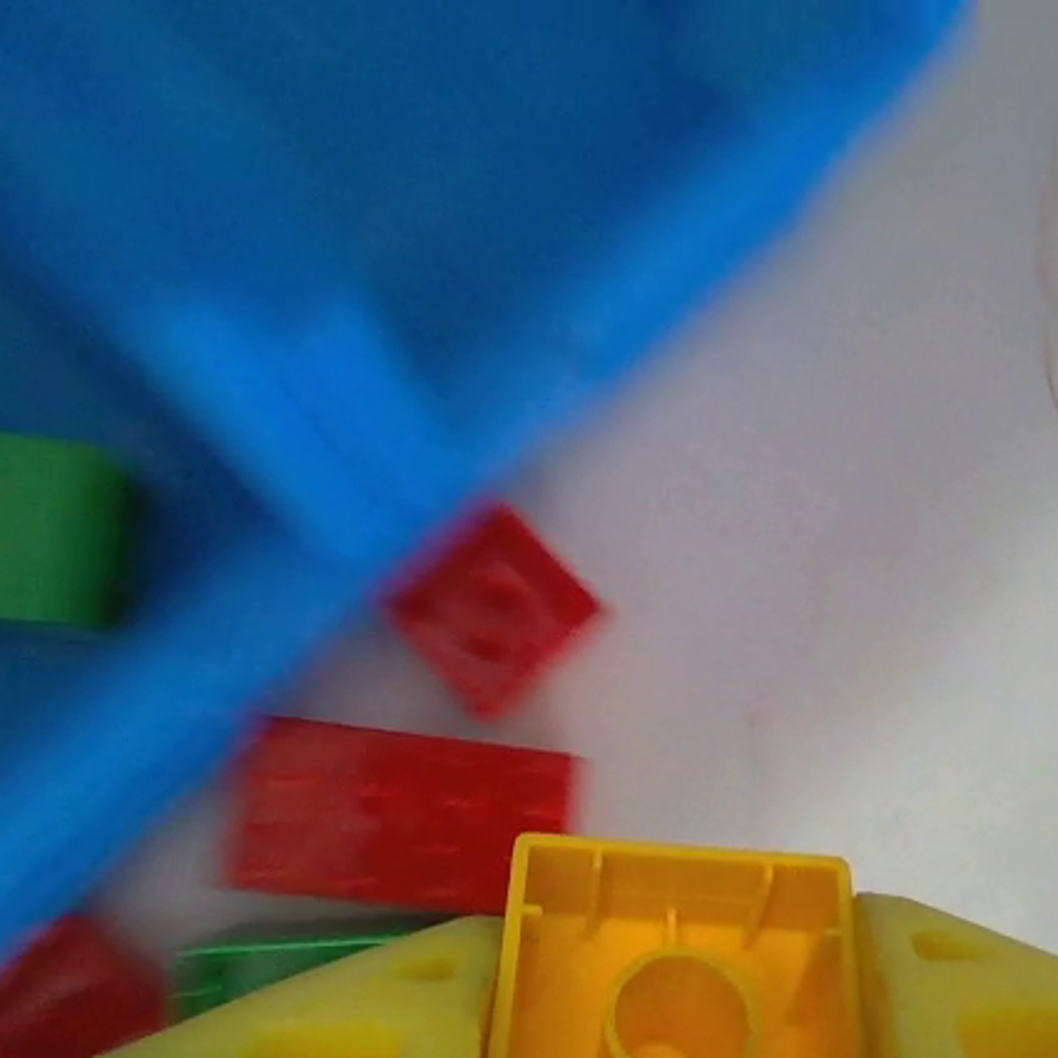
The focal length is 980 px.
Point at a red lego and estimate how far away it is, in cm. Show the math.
Location: (352, 815)
Edges: (390, 901), (411, 736)
Size in pixels = √((411 − 390)² + (901 − 736)²) = 166 px
Actual size ≈ 3.0 cm
Distance = focal length × actual size ÷ size in pixels = 980 × 3.0 ÷ 166 = 17.7 cm
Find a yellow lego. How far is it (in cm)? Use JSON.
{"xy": [705, 1021], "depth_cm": 8.3}
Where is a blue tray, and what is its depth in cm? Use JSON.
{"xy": [436, 250], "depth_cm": 21.9}
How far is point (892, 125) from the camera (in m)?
0.25
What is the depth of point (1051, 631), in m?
0.24
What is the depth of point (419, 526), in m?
0.16
